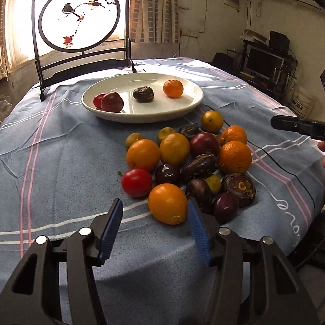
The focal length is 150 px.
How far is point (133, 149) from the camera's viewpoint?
16.4cm

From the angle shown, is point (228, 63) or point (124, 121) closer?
point (124, 121)

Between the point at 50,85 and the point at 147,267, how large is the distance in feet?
2.01

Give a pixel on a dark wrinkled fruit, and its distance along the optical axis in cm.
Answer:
(143, 94), 28.7 cm

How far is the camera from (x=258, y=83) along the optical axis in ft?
3.02

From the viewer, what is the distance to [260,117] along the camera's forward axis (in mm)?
302

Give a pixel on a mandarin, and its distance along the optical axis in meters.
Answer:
(172, 88), 0.306 meters

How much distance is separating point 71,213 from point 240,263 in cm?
15.6

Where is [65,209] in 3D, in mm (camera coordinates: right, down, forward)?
(-105, 52, 137)

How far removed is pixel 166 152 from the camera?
172mm

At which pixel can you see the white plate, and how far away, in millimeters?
[146, 117], 216 millimeters

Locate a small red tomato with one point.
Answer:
(97, 100)

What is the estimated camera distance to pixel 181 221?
12.8cm

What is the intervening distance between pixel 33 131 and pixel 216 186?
1.123 ft

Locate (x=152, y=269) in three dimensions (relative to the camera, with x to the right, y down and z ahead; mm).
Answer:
(-6, 78, 91)

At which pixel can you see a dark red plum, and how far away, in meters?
(112, 102), 0.240 meters

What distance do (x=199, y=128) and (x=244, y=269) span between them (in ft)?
0.73

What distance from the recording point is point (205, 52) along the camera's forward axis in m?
1.23

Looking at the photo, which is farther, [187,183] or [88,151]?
[88,151]

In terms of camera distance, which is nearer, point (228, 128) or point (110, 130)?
point (228, 128)

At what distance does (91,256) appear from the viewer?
0.06 metres

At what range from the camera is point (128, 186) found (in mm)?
142
